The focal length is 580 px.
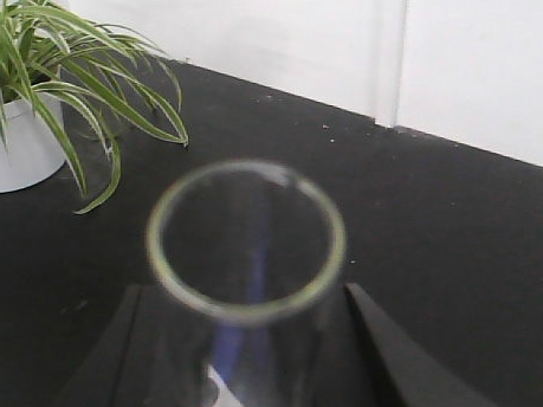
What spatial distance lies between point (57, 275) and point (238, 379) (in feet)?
1.890

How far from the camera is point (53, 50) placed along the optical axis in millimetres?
686

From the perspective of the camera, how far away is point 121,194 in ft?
2.385

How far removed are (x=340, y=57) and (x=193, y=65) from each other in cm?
29.5

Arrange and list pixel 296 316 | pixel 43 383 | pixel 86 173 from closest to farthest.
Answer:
pixel 296 316
pixel 43 383
pixel 86 173

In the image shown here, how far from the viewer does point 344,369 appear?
0.099 m

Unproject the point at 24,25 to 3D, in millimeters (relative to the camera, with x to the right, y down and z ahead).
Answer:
(-273, -197, 631)

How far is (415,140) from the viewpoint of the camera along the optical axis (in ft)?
2.663

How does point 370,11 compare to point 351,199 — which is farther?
point 370,11

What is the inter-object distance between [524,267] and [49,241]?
50.9 cm

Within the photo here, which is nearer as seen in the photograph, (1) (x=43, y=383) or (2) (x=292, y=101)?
(1) (x=43, y=383)

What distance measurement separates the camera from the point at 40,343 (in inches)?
21.49

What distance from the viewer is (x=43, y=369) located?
522mm

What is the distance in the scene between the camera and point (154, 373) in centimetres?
9.3

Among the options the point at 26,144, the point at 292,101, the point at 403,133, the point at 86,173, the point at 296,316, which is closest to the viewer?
the point at 296,316

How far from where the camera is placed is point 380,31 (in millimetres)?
786

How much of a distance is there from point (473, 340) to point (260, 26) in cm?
56.7

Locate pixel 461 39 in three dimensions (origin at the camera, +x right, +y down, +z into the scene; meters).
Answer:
(0.233, -0.201, 0.726)

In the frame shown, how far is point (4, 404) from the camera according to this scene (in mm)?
496

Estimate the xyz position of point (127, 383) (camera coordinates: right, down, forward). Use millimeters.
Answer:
(-22, 28, 91)

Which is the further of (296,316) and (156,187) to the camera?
(156,187)

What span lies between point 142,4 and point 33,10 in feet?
1.594
